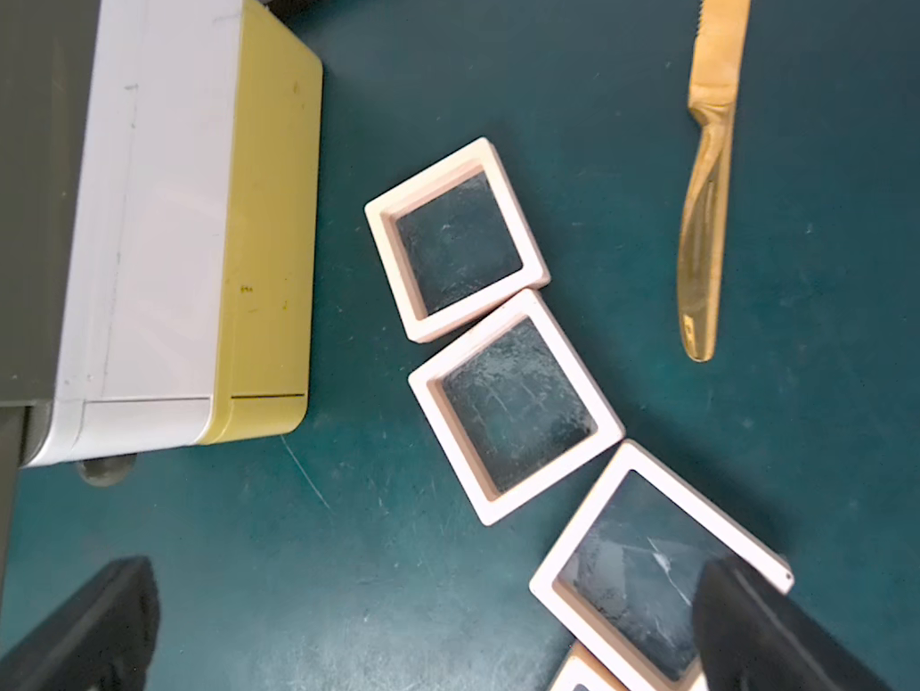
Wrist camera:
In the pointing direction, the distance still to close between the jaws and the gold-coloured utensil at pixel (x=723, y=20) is twenty-three centimetres.
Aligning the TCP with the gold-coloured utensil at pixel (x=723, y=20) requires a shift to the right.
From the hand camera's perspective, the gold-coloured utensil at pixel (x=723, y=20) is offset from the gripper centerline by six centimetres up.
